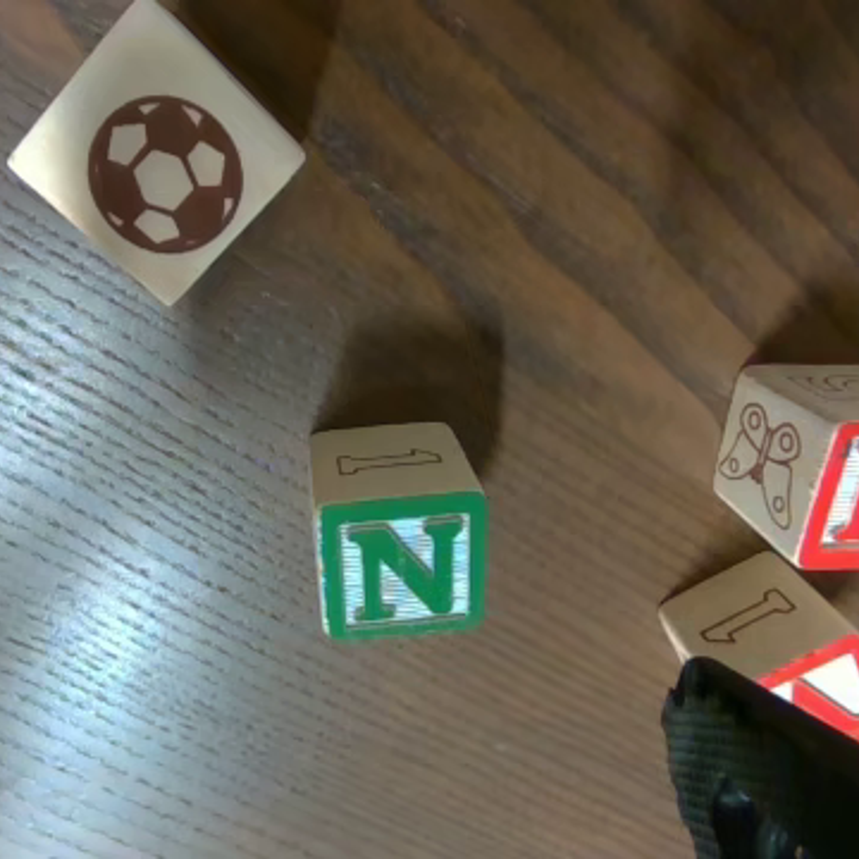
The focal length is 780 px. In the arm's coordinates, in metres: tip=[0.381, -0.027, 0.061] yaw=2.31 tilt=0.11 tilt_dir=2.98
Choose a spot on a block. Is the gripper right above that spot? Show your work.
Block: at (156, 153)
Where the gripper would land: (285, 462)
Error right in the image ≈ -0.019 m
Error up in the image ≈ 0.062 m
Image right, in the arm's axes = (cos(yaw), sin(yaw)) = (cos(2.31), sin(2.31)) = (-0.674, 0.739)
Image up, in the arm's axes = (-sin(yaw), cos(yaw)) = (-0.739, -0.674)
Move = error right * image right + error up * image up = -0.019 * (-0.674, 0.739) + 0.062 * (-0.739, -0.674) = (-0.033, -0.056) m
Target = tip + move = (0.381, -0.027) + (-0.033, -0.056) = (0.348, -0.083) m
Distance to move = sqrt((-0.033)^2 + (-0.056)^2) = 0.065 m
Lined up (within 0.02 m)? 0.065 >= 0.02, so no
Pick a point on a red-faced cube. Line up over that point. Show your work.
Red-faced cube: at (750, 619)
Where the gripper would land: (285, 462)
Error right in the image ≈ 0.098 m
Error up in the image ≈ -0.032 m
Image right, in the arm's axes = (cos(yaw), sin(yaw)) = (cos(2.31), sin(2.31)) = (-0.674, 0.739)
Image up, in the arm's axes = (-sin(yaw), cos(yaw)) = (-0.739, -0.674)
Move = error right * image right + error up * image up = 0.098 * (-0.674, 0.739) + (-0.032) * (-0.739, -0.674) = (-0.042, 0.094) m
Target = tip + move = (0.381, -0.027) + (-0.042, 0.094) = (0.339, 0.067) m
Distance to move = sqrt((-0.042)^2 + 0.094^2) = 0.103 m
Lined up before moving (within 0.02 m)? 0.103 >= 0.02, so no
